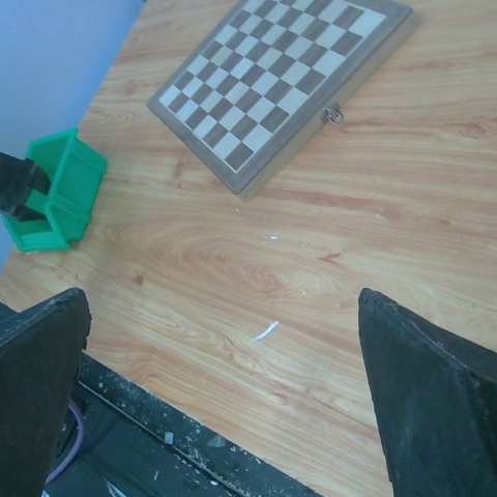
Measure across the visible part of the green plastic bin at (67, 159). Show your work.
Real span ≈ 19.3 cm
Opposite edges: (36, 250), (77, 131)
Span in pixels = sqrt((77 - 36)^2 + (250 - 131)^2) = 126 px
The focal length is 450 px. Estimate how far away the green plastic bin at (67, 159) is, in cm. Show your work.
Depth = focal length * real span / span in pixels = 450 * 19.3 / 126 = 68.9 cm
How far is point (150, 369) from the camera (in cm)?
51.4
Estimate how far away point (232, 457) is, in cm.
42.6
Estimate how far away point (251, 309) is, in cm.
47.6
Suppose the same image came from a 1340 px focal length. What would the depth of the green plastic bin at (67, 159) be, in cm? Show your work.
Depth = focal length * real span / span in pixels = 1340 * 19.3 / 126 = 205.3 cm
